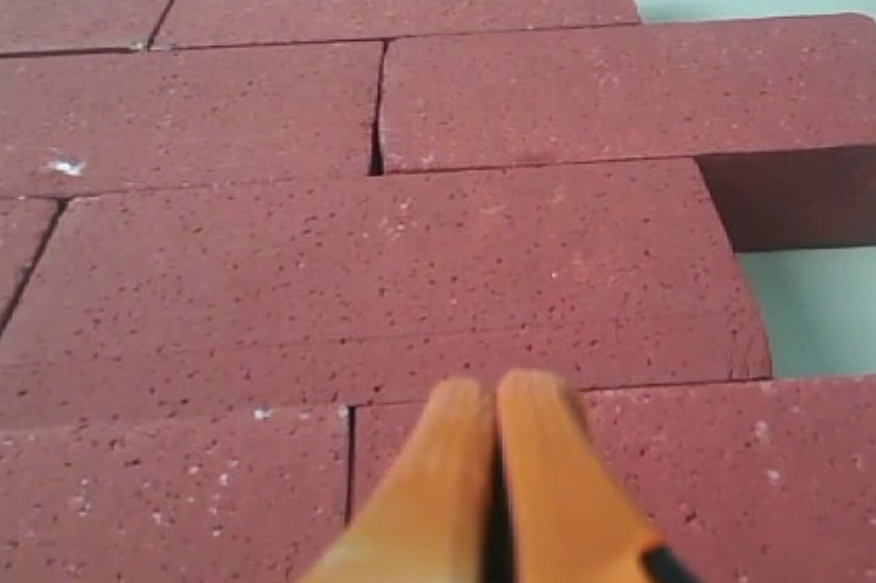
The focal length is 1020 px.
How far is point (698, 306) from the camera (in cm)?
32.2
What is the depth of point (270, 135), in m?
0.42
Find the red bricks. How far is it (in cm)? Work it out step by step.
Location: (364, 276)
Endpoints: (16, 312), (739, 266)
Size in the image = sqrt((739 - 16)^2 + (312 - 266)^2) = 724 px
Actual size: about 23.4 cm
Depth = focal length * actual size / size in the image = 1020 * 23.4 / 724 = 33.0 cm
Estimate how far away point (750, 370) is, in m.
0.30
